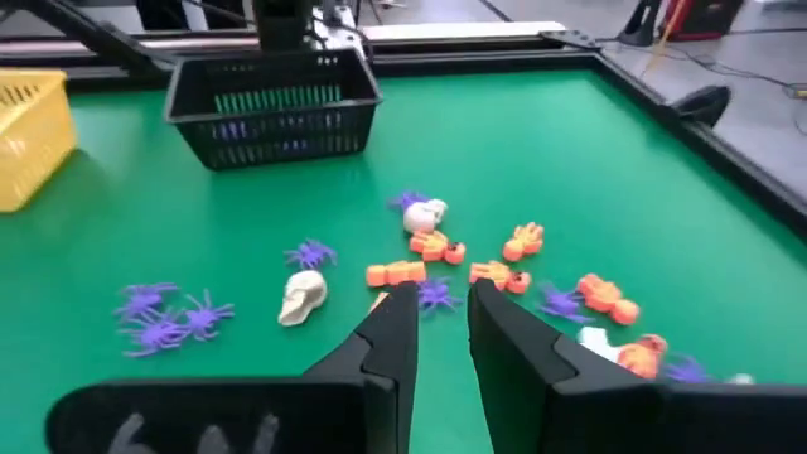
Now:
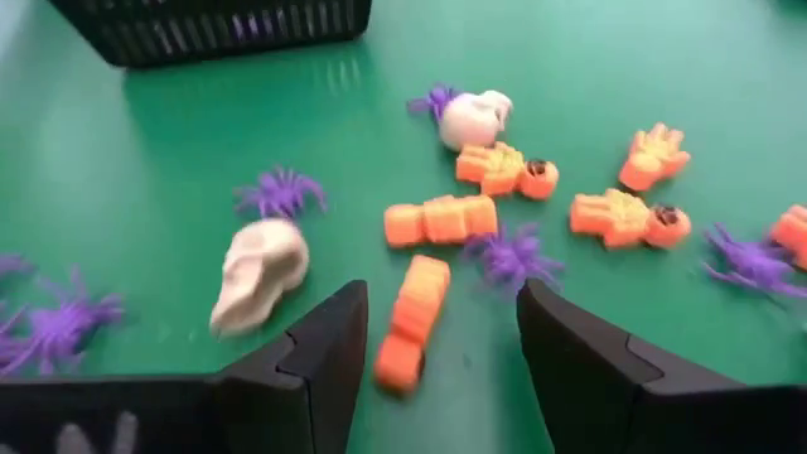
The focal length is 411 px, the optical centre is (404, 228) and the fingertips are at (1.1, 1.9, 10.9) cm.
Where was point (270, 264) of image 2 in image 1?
[309, 293]
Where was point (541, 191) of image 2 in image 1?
[454, 260]
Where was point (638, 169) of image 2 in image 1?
[510, 249]
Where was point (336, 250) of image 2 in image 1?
[339, 288]
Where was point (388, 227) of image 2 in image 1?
[368, 277]
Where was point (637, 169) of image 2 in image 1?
[509, 249]
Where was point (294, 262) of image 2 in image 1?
[319, 293]
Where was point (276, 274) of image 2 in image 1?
[311, 299]
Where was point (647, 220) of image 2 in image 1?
[507, 278]
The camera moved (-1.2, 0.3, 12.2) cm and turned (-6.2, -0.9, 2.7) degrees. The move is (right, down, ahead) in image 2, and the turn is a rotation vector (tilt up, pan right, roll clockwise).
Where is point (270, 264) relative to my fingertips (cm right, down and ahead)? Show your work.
Match in image 1: (309, 293)
Lens distortion: small
With the camera's turn undone = (309, 293) rotated by (6.2, 0.9, -2.7) degrees = (319, 252)
Parallax in x = 319 − 270 = 49 px
Pixels from centre = 319 − 404 = -85 px
Depth = (focal length × move right − pixels from centre × move ahead) / parallax = (411 × (-1.2) − (-85) × 12.2) / 49 = (-493.2 − (-1037)) / 49 = 543.8 / 49 = 11.1 cm
Right of the camera = (x − centre x) × depth / focal length = (270 − 404) × 11.1 / 411 = -3.6 cm
Down from the camera = (y − centre y) × depth / focal length = (264 − 228) × 11.1 / 411 = 1.0 cm
From the fingertips = (right, down, depth) − fingertips = (-3.6, 1.0, 11.1) − (1.1, 1.9, 10.9) = (-4.7, -0.9, 0.2) cm
If I closed now, would that point be between the fingertips? maybe
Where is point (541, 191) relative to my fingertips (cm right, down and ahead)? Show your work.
Match in image 1: (454, 260)
Lens distortion: small
With the camera's turn undone = (454, 260) rotated by (6.2, 0.9, -2.7) degrees = (461, 213)
Parallax in x = 461 − 541 = -80 px
Pixels from centre = 461 − 404 = 57 px
Depth = (focal length × move right − pixels from centre × move ahead) / parallax = (411 × (-1.2) − 57 × 12.2) / (-80) = (-493.2 − 695.4) / (-80) = -1188.6 / (-80) = 14.9 cm
Right of the camera = (x − centre x) × depth / focal length = (541 − 404) × 14.9 / 411 = 5.0 cm
Down from the camera = (y − centre y) × depth / focal length = (191 − 228) × 14.9 / 411 = -1.3 cm
From the fingertips = (right, down, depth) − fingertips = (5.0, -1.3, 14.9) − (1.1, 1.9, 10.9) = (3.9, -3.2, 4.0) cm
If I closed now, would that point be between the fingertips? no
